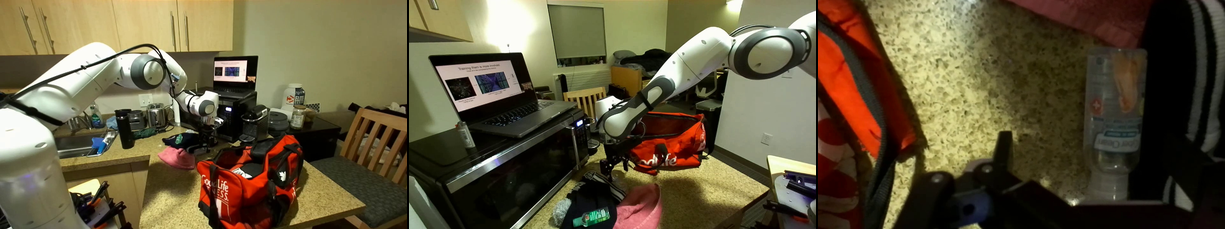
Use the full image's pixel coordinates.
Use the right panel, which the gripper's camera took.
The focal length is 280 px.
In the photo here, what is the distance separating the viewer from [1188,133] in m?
0.149

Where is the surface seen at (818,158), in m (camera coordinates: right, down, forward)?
(-0.115, 0.025, 0.167)

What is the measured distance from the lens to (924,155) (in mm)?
204

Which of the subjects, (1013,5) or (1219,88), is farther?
(1013,5)

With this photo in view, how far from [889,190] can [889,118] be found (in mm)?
42

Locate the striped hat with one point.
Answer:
(1168, 73)

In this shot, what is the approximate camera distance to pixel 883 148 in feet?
0.535

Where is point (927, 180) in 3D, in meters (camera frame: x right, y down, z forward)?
(-0.034, 0.025, 0.106)

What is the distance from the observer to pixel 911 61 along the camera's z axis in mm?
191

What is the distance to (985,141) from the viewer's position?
0.200 meters

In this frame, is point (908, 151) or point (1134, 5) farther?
point (908, 151)

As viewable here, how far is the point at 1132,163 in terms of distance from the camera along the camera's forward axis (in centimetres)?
16.5

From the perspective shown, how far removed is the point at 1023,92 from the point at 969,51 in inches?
1.78

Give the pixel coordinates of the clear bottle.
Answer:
(1115, 126)

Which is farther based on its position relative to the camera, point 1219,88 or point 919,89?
point 919,89

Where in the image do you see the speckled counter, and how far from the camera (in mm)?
[956,88], 193 mm

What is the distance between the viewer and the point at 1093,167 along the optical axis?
17.2 centimetres

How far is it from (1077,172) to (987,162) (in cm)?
10.2

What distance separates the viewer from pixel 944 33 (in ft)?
0.613

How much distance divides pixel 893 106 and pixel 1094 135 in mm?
126

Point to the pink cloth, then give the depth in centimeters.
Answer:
[1081, 4], 16.6 centimeters
